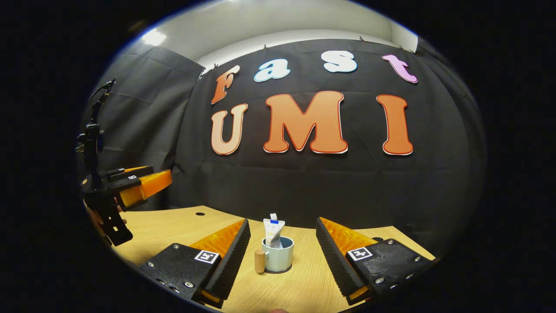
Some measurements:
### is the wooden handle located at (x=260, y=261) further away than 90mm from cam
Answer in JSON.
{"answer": true}

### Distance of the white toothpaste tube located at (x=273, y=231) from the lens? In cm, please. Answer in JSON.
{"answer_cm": 25.0}

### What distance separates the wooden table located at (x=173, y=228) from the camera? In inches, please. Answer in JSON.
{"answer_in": 14.5}

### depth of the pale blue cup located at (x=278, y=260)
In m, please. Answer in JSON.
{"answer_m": 0.234}

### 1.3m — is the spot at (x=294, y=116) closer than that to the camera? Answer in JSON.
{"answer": true}

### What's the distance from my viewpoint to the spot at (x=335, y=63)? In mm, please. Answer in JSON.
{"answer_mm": 521}

